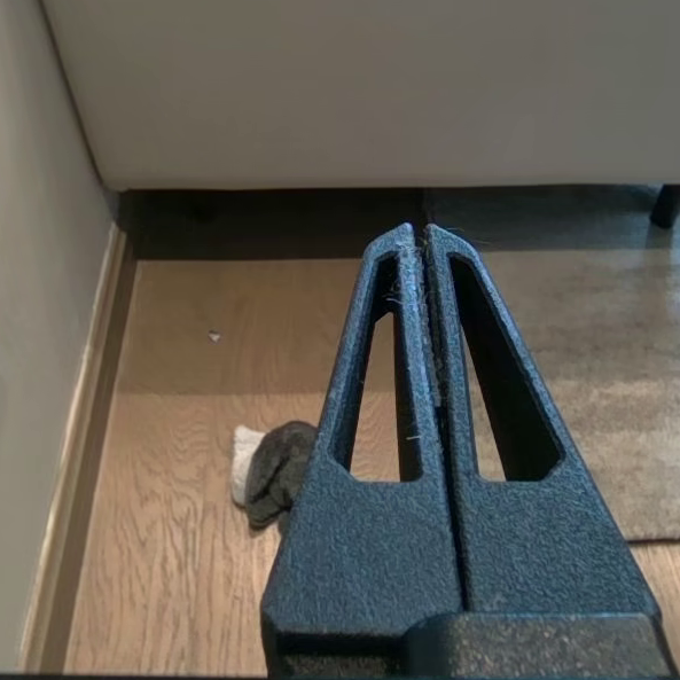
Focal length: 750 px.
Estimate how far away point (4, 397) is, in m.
0.608
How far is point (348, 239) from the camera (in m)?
1.037
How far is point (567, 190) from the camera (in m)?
1.095
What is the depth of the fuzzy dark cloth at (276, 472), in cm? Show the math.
Physical span ≈ 11.5 cm
Edges: (258, 527), (293, 421)
Apparent span = sqrt((293 - 258)^2 + (527 - 421)^2) = 112 px
Distance from the camera = focal length * physical span / apparent span = 750 * 11.5 / 112 = 77.0 cm
